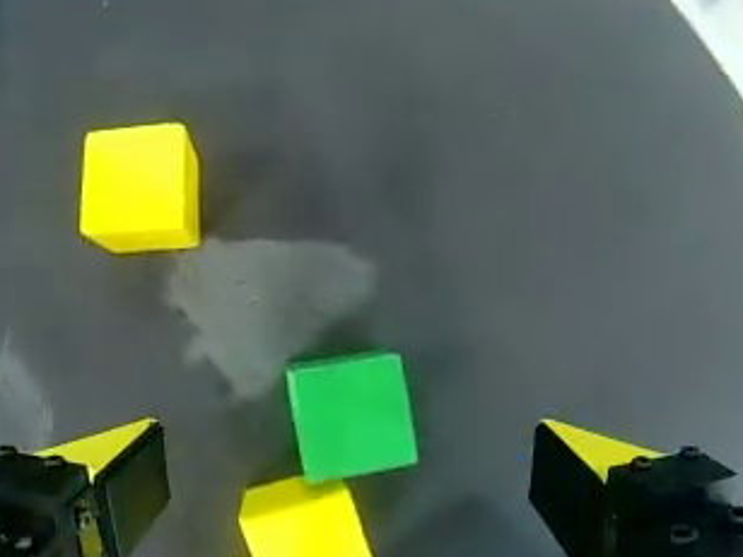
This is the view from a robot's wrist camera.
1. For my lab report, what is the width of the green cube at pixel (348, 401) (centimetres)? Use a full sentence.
The real width of the green cube at pixel (348, 401) is roughly 2.8 cm.
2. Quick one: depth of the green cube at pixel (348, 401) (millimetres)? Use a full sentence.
From where the picture was taken, the green cube at pixel (348, 401) is about 119 mm away.
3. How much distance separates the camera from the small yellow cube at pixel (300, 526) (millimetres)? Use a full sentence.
Seen from the camera, the small yellow cube at pixel (300, 526) lies at a depth of 111 mm.
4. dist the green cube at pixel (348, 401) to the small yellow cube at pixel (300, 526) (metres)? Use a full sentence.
A straight line from the green cube at pixel (348, 401) to the small yellow cube at pixel (300, 526) would be 0.034 m long.
